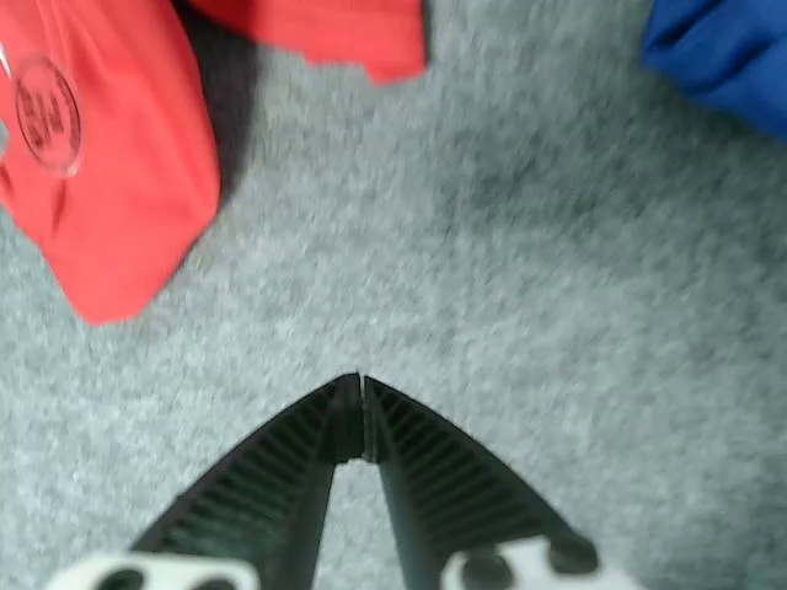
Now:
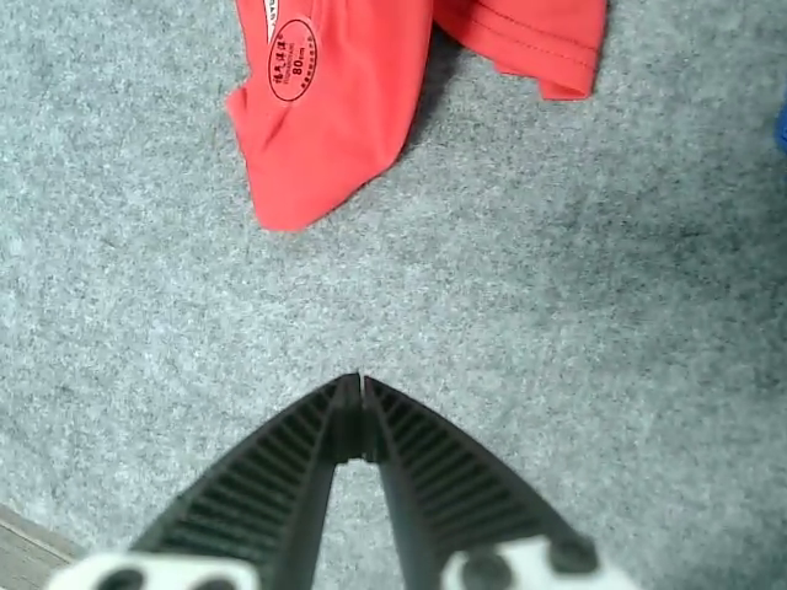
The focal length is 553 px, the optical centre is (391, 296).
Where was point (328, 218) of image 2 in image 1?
[169, 288]
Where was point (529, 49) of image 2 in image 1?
[333, 33]
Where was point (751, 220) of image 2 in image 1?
[650, 175]
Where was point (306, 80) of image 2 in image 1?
[74, 134]
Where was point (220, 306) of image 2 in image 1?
[83, 418]
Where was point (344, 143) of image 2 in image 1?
[149, 201]
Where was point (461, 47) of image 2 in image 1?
[255, 40]
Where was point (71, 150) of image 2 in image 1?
out of view
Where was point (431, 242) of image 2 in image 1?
[294, 289]
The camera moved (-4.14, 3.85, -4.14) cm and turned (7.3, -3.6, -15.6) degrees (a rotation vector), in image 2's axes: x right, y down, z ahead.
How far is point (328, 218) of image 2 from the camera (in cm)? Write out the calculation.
Match in image 1: (169, 288)
Lens distortion: small
With the camera's turn undone = (169, 288) rotated by (-7.3, 3.6, 15.6) degrees = (209, 304)
Disparity in x = 209 − 328 = -119 px
Pixels from centre = 209 − 391 = -182 px
Depth = (focal length × move right − pixels from centre × move ahead) ÷ disparity = (553 × (-4.14) − (-182) × (-4.14)) ÷ (-119) = (-2289.42 − 753.48) ÷ (-119) = -3042.9 ÷ (-119) = 25.6 cm
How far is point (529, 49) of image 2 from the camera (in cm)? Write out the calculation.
Match in image 1: (333, 33)
Lens distortion: small
With the camera's turn undone = (333, 33) rotated by (-7.3, 3.6, 15.6) degrees = (429, 113)
Disparity in x = 429 − 529 = -100 px
Pixels from centre = 429 − 391 = 38 px
Depth = (focal length × move right − pixels from centre × move ahead) ÷ disparity = (553 × (-4.14) − 38 × (-4.14)) ÷ (-100) = (-2289.42 − (-157.32)) ÷ (-100) = -2132.1 ÷ (-100) = 21.3 cm
